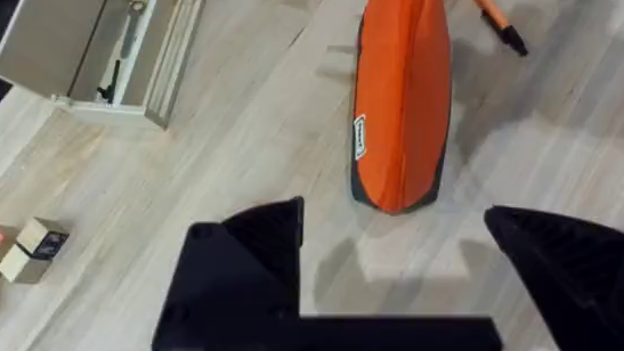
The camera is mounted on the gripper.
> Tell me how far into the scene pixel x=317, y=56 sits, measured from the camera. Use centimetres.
Looks like 43.2 centimetres.
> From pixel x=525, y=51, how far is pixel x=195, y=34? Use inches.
My estimate is 13.6 inches.
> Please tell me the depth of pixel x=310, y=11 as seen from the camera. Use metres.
0.447 metres or so.
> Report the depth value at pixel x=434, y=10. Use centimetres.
Looks like 33.2 centimetres.
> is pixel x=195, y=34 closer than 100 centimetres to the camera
yes
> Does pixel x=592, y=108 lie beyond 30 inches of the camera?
no
